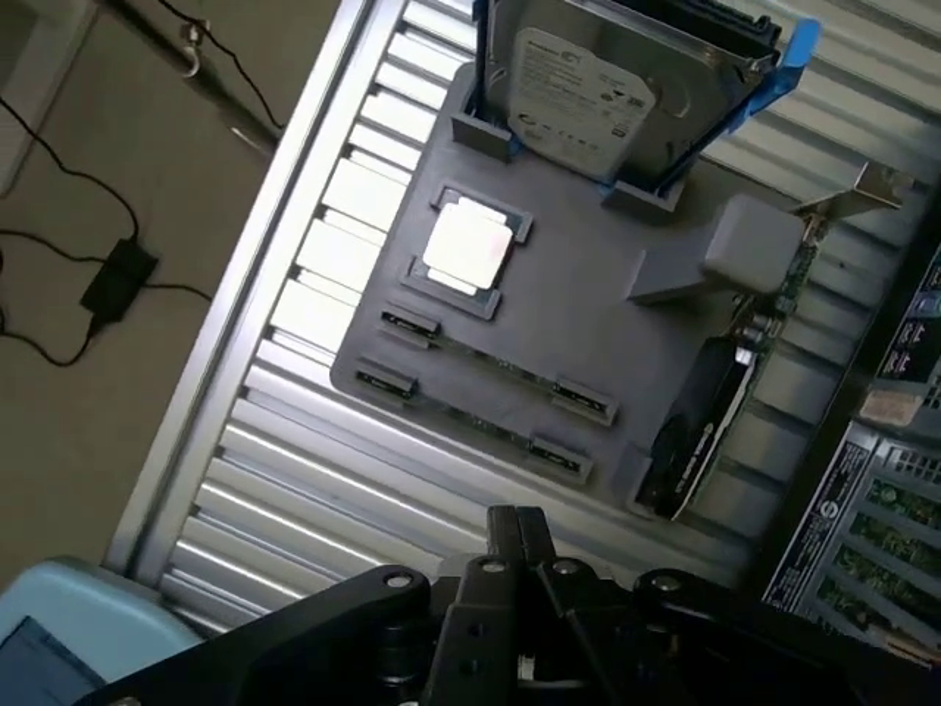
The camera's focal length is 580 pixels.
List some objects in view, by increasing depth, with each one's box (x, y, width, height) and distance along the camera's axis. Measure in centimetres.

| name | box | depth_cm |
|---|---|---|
| silver CPU processor | [484, 0, 297, 188] | 23.5 |
| black graphics card | [635, 337, 121, 182] | 27.8 |
| light blue device | [0, 557, 200, 149] | 31.4 |
| gray plastic tray | [331, 69, 456, 437] | 34.0 |
| black power adapter | [81, 238, 78, 93] | 118.3 |

